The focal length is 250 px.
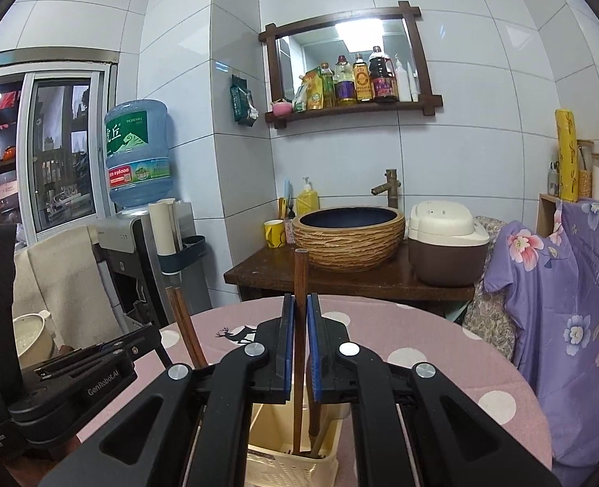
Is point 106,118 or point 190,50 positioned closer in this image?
point 106,118

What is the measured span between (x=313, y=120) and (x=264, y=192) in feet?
1.30

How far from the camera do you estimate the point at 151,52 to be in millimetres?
747

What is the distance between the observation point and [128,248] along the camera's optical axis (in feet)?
2.17

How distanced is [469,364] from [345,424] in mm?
234

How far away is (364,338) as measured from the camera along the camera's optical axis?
0.44 meters

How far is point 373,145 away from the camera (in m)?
0.95

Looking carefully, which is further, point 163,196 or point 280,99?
point 280,99

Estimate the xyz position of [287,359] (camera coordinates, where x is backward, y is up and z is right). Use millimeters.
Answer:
(-78, -40, -4)

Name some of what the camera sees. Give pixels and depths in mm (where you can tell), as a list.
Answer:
- rice cooker (446,242): 506 mm
- water dispenser (138,236)
- basin (348,236): 662 mm

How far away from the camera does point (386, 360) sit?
37.4cm

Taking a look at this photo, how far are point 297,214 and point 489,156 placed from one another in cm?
89.7

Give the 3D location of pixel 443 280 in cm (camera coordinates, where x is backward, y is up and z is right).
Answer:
(-55.2, -9.6, 36.6)

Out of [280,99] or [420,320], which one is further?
[280,99]

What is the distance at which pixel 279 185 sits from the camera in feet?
3.81

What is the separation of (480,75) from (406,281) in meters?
0.94

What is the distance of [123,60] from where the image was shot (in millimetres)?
708

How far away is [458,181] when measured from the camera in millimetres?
856
